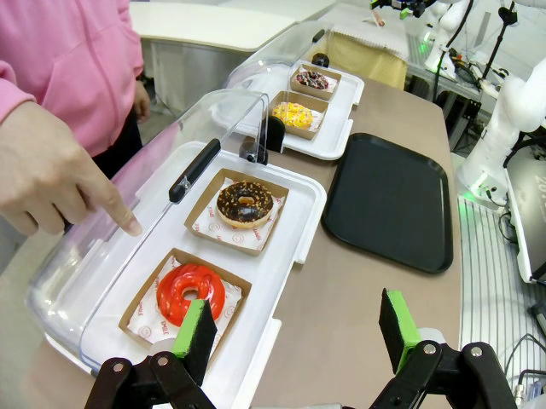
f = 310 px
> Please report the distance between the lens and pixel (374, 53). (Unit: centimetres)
Approximately 134.5 centimetres.
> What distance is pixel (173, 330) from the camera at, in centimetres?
Approximately 38.2 centimetres.
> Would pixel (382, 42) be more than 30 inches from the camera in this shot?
Yep.
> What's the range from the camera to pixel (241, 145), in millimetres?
Approximately 585 millimetres.
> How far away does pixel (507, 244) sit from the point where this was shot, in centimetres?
Approximately 74.6 centimetres.
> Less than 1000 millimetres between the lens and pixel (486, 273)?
Yep.
